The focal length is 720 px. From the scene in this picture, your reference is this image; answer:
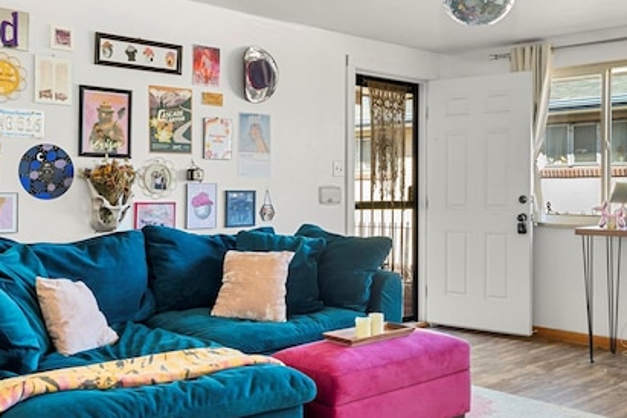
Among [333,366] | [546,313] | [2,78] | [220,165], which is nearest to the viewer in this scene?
[333,366]

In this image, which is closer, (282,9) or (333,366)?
(333,366)

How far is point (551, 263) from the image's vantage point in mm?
5670

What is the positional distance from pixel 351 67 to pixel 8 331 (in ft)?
11.7

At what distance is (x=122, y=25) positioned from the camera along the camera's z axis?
4.30 meters

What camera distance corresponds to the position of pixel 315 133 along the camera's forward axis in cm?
533

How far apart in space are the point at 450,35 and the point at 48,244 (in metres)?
3.42

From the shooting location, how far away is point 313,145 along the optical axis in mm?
5318

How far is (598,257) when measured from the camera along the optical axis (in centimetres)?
539

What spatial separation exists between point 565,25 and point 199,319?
11.1ft

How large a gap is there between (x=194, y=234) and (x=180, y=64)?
3.53 ft

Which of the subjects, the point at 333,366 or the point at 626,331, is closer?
the point at 333,366

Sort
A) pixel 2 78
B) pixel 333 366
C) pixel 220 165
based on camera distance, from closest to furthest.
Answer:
1. pixel 333 366
2. pixel 2 78
3. pixel 220 165

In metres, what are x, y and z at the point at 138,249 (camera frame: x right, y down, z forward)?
(-0.94, 0.22, 3.89)

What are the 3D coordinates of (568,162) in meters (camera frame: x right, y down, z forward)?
(2.02, -0.37, 5.67)

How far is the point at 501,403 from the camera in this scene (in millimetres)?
3908

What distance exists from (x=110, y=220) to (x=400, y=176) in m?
2.77

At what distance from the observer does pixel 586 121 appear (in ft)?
18.4

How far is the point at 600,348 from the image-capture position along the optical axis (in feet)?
17.6

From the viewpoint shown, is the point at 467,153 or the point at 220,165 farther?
the point at 467,153

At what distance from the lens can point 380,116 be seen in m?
5.99

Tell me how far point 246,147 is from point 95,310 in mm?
1873

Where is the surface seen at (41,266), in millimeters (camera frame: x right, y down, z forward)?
(-1282, 271, 3428)
